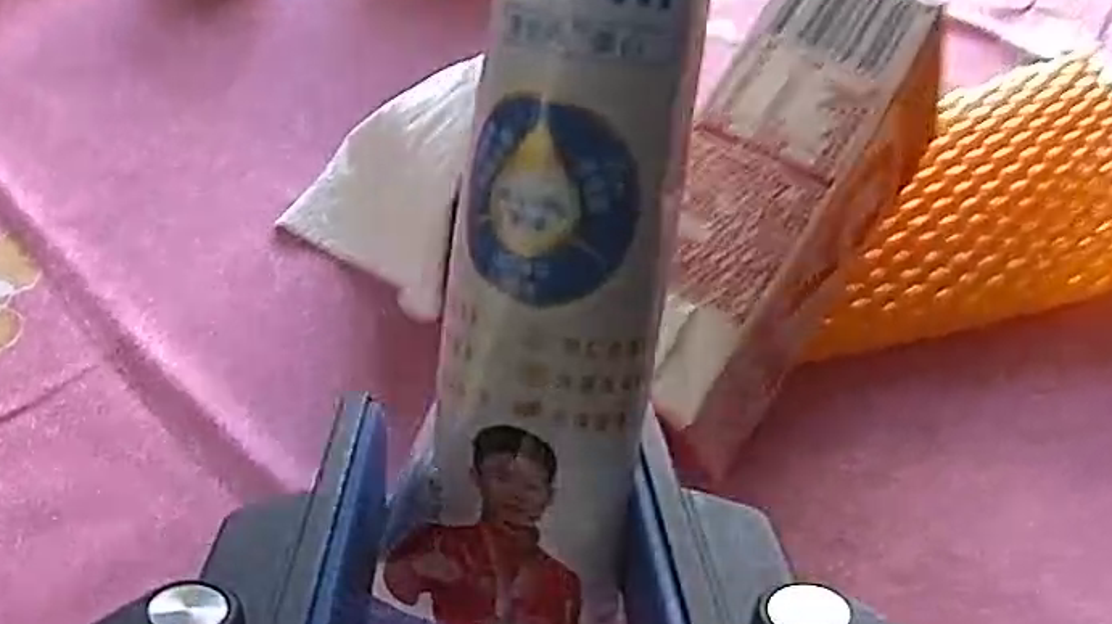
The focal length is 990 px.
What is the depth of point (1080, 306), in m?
0.24
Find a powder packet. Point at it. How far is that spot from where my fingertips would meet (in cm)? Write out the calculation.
Where the fingertips would meet: pixel (490, 443), depth ~ 13.1 cm
Powder packet: pixel (496, 586), depth ~ 10.0 cm
Forward = object depth - fingertip depth = 10.0 - 13.1 = -3.1 cm
Right of the fingertips ~ 0.1 cm
Down from the fingertips ~ 0.8 cm
Total distance = sqrt(forward**2 + right**2 + down**2) = sqrt((-3.1)**2 + 0.1**2 + 0.8**2) = 3.2 cm
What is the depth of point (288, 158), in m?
0.31
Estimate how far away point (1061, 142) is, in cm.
23.8
